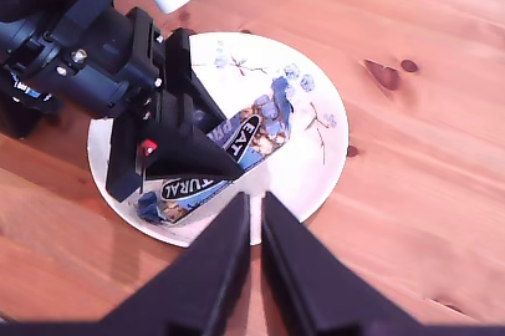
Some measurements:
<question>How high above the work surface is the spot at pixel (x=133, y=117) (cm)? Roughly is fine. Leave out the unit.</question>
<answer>13</answer>
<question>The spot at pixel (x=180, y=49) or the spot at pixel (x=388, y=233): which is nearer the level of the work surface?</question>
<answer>spot at pixel (x=388, y=233)</answer>
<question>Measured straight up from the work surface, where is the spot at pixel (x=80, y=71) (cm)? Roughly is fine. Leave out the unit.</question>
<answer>16</answer>
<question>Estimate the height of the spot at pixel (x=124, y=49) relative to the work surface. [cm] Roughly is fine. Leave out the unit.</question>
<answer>16</answer>
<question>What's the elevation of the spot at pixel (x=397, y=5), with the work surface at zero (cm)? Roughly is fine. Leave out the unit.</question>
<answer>0</answer>
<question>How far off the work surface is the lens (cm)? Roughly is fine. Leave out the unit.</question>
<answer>38</answer>
